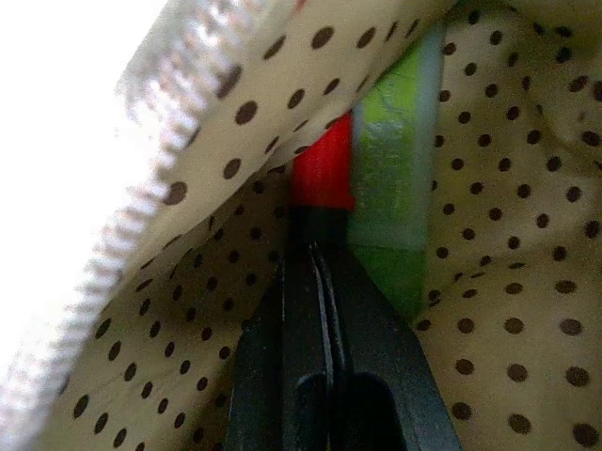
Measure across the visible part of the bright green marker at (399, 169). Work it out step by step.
Actual size ≈ 2.0 cm
Edge pixels: (353, 165), (430, 172)
Size in the image = √((430 − 353)² + (172 − 165)²) = 77 px
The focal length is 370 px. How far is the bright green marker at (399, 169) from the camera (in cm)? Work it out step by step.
Distance = focal length × actual size ÷ size in the image = 370 × 2.0 ÷ 77 = 9.6 cm
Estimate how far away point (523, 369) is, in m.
0.071
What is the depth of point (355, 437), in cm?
6.0
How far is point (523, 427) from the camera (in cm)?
6.7
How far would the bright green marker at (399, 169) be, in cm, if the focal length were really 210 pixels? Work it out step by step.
Distance = focal length × actual size ÷ size in the image = 210 × 2.0 ÷ 77 = 5.5 cm
